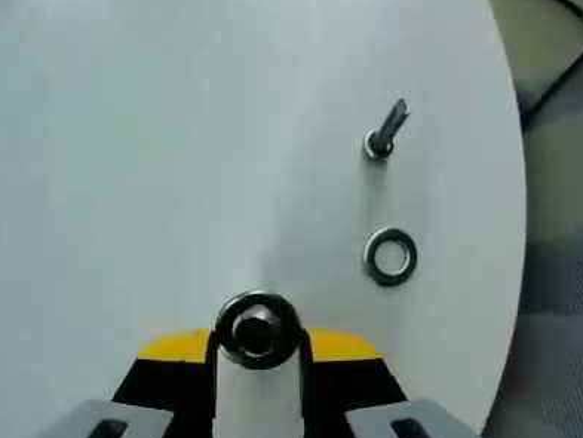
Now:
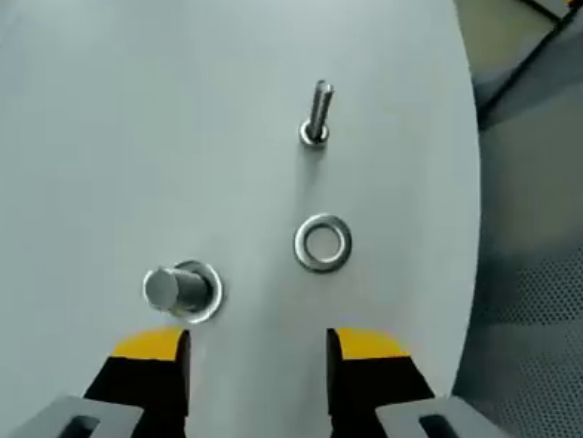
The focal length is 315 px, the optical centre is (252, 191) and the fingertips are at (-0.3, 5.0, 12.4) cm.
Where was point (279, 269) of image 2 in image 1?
[345, 279]
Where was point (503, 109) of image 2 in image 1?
[546, 115]
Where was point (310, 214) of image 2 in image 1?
[376, 227]
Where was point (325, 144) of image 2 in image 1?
[388, 158]
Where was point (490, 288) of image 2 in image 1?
[531, 292]
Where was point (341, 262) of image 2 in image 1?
[407, 274]
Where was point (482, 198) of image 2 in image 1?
[527, 202]
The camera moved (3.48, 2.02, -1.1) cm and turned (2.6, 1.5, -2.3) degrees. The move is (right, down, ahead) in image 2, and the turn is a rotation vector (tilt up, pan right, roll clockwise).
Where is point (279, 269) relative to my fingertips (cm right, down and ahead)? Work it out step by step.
Match in image 1: (345, 279)
Lens distortion: too large to triangulate
Depth by eye ~ 19.0 cm
Right of the camera = (x - centre x) * depth / focal length = (279 - 252) * 19.0 / 315 = 1.6 cm
Down from the camera = (y - centre y) * depth / focal length = (269 - 191) * 19.0 / 315 = 4.7 cm
Offset = (right, down, depth) - fingertips = (1.6, 4.7, 19.0) - (-0.3, 5.0, 12.4) = (1.9, -0.3, 6.6) cm
If I closed now, would that point be between the fingertips? no
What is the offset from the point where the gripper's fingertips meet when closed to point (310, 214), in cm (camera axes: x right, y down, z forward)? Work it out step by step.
Match in image 1: (376, 227)
Lens distortion: too large to triangulate
Depth by eye ~ 19.9 cm
Right of the camera = (x - centre x) * depth / focal length = (310 - 252) * 19.9 / 315 = 3.7 cm
Down from the camera = (y - centre y) * depth / focal length = (214 - 191) * 19.9 / 315 = 1.5 cm
Offset = (right, down, depth) - fingertips = (3.7, 1.5, 19.9) - (-0.3, 5.0, 12.4) = (4.0, -3.5, 7.5) cm
If I closed now, would that point be between the fingertips? no
